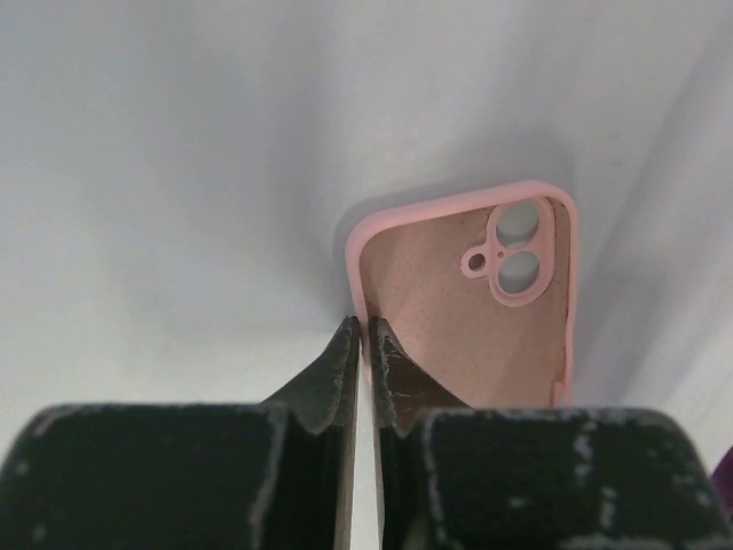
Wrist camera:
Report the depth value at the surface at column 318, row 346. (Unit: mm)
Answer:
153 millimeters
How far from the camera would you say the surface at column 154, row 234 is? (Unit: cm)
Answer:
12.7 centimeters
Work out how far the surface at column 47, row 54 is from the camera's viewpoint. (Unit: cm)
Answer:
10.4 centimeters
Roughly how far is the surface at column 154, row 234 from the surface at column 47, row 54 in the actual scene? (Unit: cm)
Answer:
4.8 centimeters
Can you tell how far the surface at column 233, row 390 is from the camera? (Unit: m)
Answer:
0.153 meters
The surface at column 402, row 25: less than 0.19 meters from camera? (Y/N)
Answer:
Y
